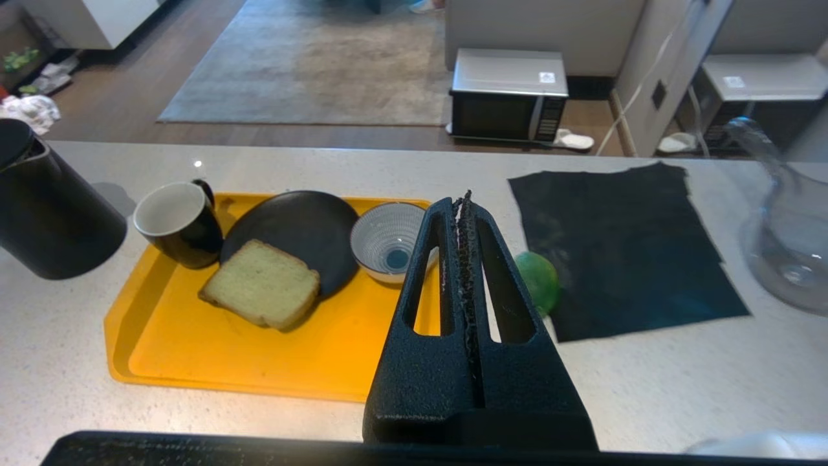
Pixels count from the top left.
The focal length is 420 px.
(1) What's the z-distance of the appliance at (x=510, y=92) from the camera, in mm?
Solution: 1667 mm
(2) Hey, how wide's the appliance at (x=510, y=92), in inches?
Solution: 18.3 in
